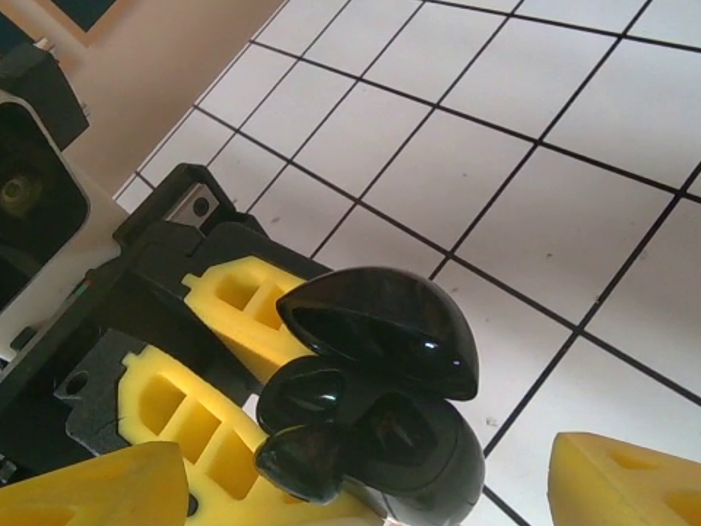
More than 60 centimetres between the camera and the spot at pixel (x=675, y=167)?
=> No.
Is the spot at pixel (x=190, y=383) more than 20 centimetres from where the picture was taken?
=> No.
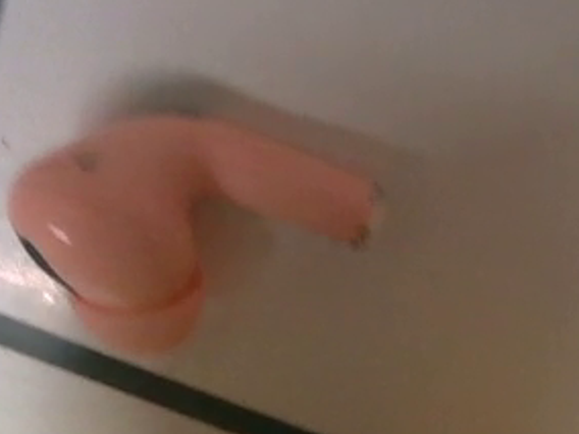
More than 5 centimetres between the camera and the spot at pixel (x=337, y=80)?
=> Yes.
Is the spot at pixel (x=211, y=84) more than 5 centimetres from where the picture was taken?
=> Yes.
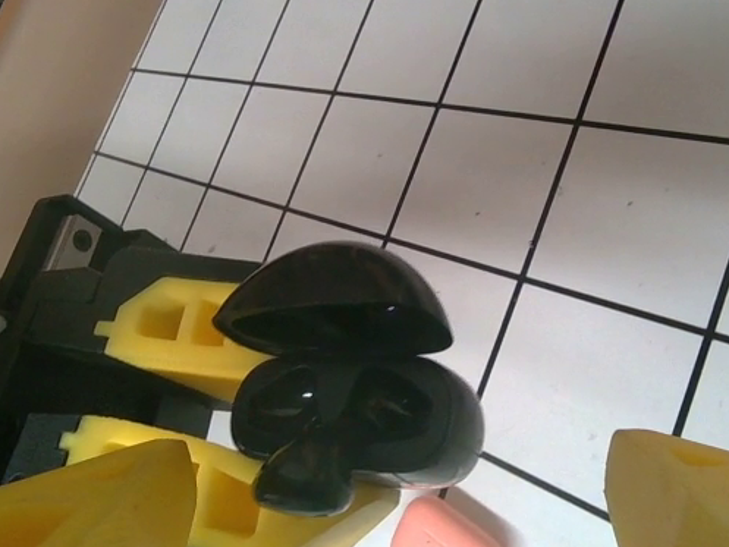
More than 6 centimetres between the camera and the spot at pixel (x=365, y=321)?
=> Yes.
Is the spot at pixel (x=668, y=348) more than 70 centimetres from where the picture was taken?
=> No.
